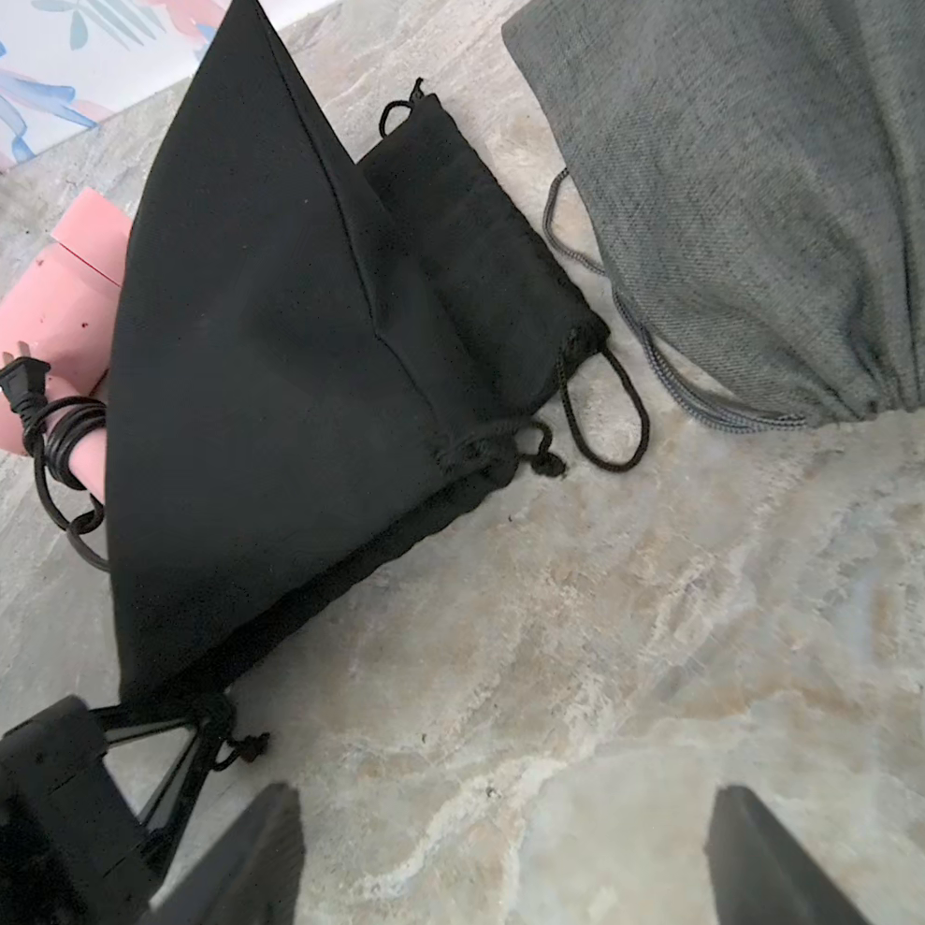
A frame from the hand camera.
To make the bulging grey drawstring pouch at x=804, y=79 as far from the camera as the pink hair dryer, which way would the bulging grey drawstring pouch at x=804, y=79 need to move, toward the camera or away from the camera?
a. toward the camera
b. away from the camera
b
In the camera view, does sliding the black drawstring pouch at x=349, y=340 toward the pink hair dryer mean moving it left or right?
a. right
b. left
b
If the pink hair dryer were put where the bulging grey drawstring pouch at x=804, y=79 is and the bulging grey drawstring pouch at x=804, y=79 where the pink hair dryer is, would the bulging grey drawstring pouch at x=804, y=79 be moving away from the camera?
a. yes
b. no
a
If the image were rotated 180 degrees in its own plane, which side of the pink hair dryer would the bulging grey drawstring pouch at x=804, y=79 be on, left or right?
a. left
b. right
a
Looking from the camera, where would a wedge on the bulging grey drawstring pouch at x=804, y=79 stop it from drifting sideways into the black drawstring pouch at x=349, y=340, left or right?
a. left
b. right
a
